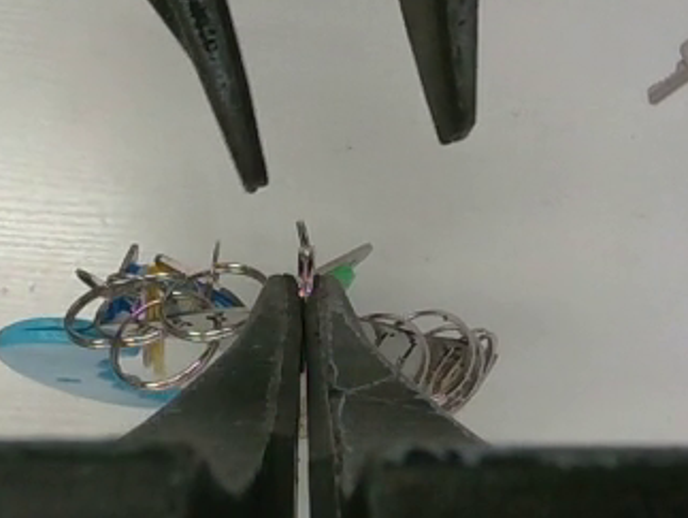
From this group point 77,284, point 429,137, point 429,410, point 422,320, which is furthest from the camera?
point 429,137

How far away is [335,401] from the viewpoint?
9.0cm

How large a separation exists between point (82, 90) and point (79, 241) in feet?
0.218

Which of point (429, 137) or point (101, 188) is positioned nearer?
point (101, 188)

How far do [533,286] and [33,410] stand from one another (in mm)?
206

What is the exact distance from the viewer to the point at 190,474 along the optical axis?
1.45 inches

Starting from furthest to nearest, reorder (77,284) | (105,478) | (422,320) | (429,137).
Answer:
(429,137), (422,320), (77,284), (105,478)

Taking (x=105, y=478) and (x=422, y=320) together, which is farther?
(x=422, y=320)

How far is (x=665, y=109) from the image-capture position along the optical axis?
39.4 cm

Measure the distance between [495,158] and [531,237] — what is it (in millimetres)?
38

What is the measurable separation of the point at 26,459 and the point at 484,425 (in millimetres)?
317

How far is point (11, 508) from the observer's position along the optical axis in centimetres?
3.3

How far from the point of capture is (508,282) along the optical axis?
1.168ft

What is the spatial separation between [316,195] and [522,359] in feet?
0.357

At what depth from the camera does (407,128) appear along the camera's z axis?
366 mm

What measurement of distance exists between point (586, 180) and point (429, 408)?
308 mm

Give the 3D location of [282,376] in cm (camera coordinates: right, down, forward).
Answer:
(-0.7, 1.3, 9.8)

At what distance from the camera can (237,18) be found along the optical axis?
36.5 cm

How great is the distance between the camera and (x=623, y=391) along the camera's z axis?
0.353 metres

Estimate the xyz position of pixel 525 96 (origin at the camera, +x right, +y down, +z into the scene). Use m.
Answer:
(0.083, -0.075, 0.382)

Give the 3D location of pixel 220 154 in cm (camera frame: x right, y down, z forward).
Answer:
(-5.2, -4.4, 34.7)

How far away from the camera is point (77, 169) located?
13.14 inches

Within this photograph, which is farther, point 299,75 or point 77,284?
point 299,75
